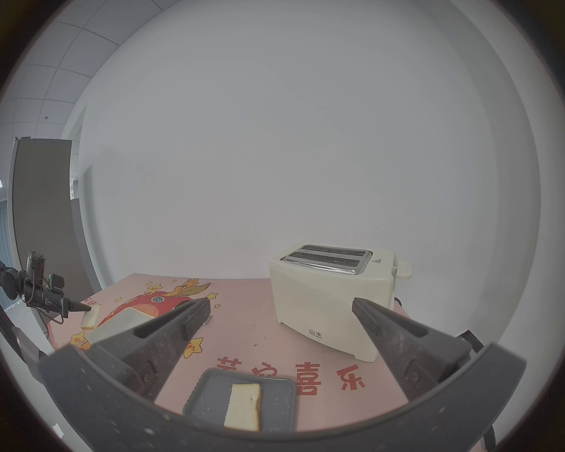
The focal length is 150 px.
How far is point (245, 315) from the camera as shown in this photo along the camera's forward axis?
34.8 centimetres

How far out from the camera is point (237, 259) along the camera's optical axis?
0.526 metres

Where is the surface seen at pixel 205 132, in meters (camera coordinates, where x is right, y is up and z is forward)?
(-0.271, 0.333, 0.461)

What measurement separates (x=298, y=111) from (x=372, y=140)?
246 mm

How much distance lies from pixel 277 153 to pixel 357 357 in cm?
52.7

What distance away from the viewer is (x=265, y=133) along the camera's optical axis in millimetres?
440

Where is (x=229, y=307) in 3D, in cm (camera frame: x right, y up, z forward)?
(-14.5, -22.6, 38.6)

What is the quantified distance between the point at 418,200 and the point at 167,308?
87.0 cm

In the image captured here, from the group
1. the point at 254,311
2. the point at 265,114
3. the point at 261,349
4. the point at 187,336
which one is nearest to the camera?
the point at 187,336

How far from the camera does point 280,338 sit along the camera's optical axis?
0.269 m

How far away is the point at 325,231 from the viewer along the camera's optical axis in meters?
0.467

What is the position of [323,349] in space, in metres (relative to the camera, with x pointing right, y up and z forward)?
(0.075, -0.223, 0.229)

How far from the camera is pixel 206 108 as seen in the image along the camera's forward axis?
442 mm

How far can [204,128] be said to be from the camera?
458 millimetres

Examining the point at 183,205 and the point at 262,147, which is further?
the point at 183,205

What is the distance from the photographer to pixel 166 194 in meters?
0.525

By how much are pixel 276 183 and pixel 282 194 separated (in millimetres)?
40

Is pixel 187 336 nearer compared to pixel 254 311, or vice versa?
pixel 187 336

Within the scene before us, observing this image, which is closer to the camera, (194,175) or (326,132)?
(326,132)

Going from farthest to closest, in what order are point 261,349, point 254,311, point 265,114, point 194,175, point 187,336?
point 194,175, point 265,114, point 254,311, point 261,349, point 187,336

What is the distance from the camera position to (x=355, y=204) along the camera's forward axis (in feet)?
1.442

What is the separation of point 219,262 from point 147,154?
0.578 metres

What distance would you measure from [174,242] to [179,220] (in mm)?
103
